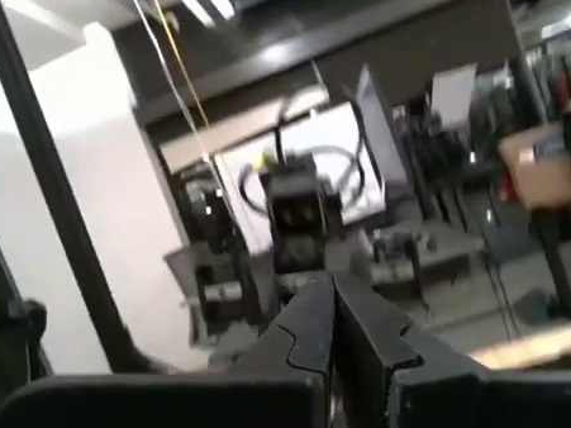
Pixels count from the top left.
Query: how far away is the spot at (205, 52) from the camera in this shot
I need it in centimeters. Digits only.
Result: 359.9
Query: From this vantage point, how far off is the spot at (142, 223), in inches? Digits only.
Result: 141.7
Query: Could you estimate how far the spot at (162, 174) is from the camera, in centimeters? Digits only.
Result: 383.6
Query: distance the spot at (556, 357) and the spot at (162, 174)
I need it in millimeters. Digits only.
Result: 3606
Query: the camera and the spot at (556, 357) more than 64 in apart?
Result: No.
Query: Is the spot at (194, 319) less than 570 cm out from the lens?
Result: Yes.
